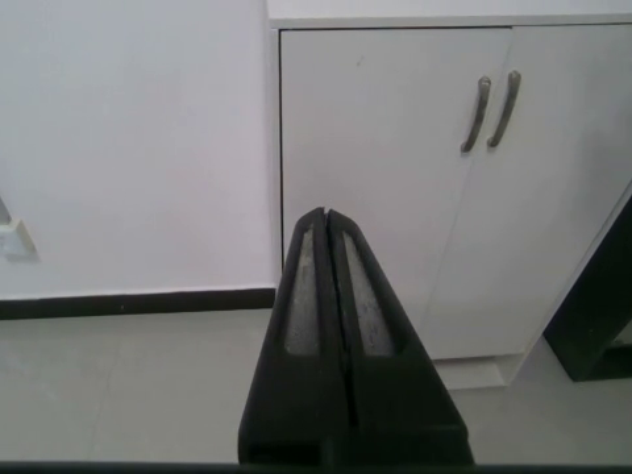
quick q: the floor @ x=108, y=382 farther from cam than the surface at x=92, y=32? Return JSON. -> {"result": true}
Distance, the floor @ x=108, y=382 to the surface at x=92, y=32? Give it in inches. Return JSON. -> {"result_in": 29.2}
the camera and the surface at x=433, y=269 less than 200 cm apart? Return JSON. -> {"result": true}
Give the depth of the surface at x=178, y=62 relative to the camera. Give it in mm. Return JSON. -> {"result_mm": 737}
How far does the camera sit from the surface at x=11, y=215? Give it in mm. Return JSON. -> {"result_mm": 885}
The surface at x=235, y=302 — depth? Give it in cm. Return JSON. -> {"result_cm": 111.5}
